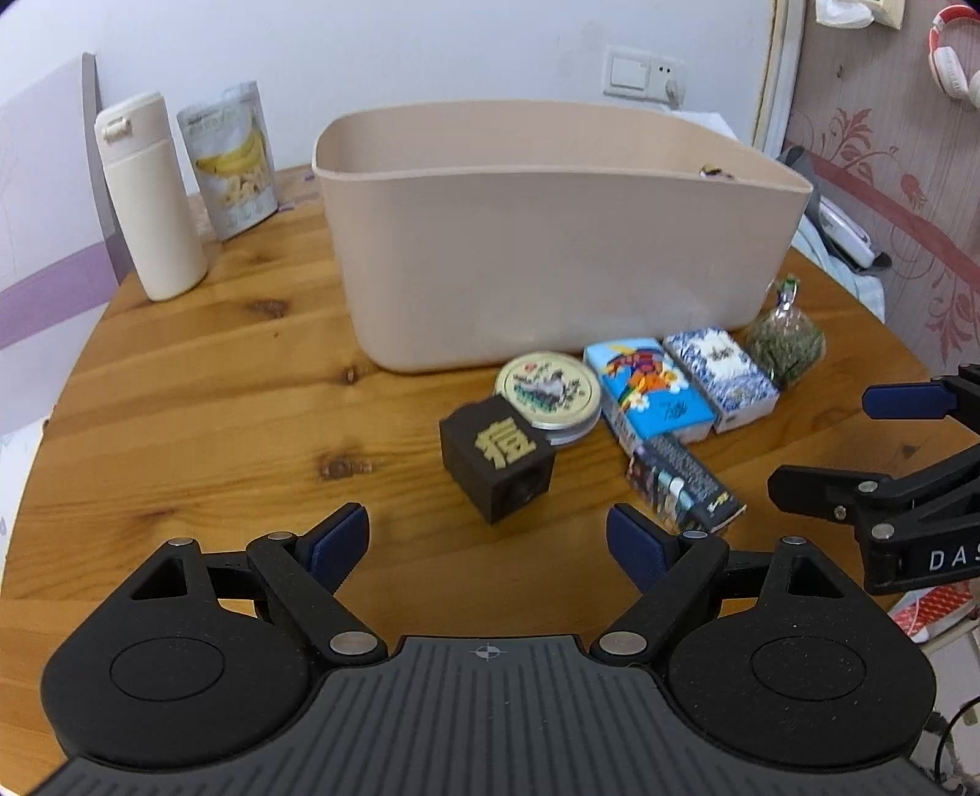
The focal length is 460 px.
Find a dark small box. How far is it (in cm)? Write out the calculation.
Position in the image: (495, 454)
Endpoints: (462, 406), (531, 500)
Apparent span = √((531 − 462)² + (500 − 406)²) = 117 px
True span ≈ 4.9 cm
Distance = focal length × true span / apparent span = 460 × 4.9 / 117 = 19.3 cm
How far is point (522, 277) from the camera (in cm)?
20.4
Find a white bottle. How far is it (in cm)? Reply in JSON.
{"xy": [168, 264], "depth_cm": 29.9}
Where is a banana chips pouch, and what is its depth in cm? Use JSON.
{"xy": [226, 139], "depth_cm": 34.6}
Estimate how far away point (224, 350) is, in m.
0.270
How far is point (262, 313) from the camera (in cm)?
30.0
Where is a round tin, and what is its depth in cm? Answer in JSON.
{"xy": [552, 388], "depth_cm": 21.9}
